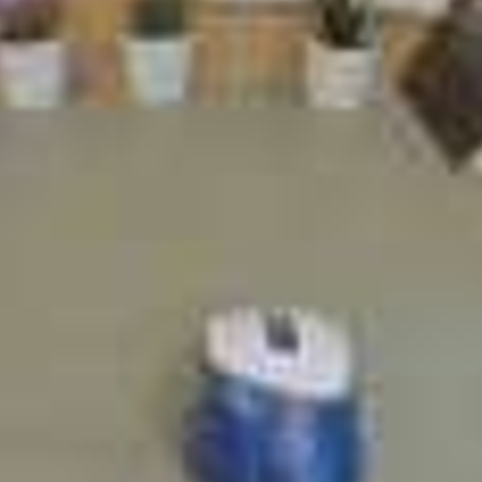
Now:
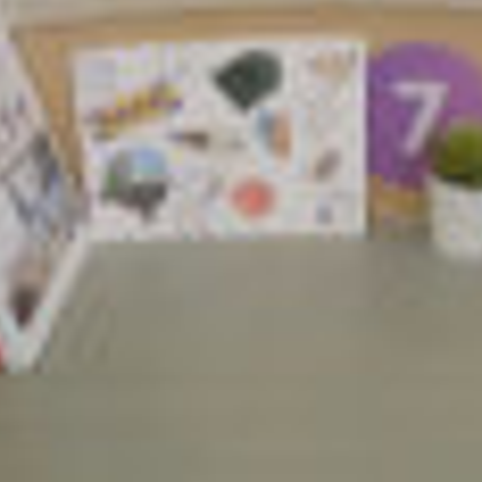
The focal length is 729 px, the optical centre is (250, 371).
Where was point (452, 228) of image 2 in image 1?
[17, 84]
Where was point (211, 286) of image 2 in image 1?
out of view
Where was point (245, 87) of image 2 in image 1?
out of view
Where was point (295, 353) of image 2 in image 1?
out of view
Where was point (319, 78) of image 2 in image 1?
out of view
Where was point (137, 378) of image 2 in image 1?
out of view
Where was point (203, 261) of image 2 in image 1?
out of view
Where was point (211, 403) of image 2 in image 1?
out of view
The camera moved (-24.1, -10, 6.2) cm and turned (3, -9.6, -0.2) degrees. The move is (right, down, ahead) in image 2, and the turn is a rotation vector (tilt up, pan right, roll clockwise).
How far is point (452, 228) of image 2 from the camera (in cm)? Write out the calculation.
Match in image 1: (17, 84)
Lens distortion: too large to triangulate
Depth ≈ 50.2 cm
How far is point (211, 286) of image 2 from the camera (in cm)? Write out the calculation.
Match in image 1: out of view, so can't triangulate
Depth ≈ 49.9 cm
